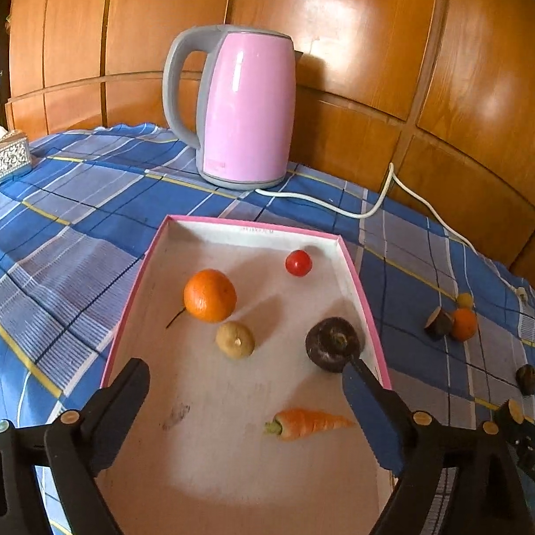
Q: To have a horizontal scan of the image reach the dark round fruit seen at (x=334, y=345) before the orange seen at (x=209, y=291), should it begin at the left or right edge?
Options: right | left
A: right
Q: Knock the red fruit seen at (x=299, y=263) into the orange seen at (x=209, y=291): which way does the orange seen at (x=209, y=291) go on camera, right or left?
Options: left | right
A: left
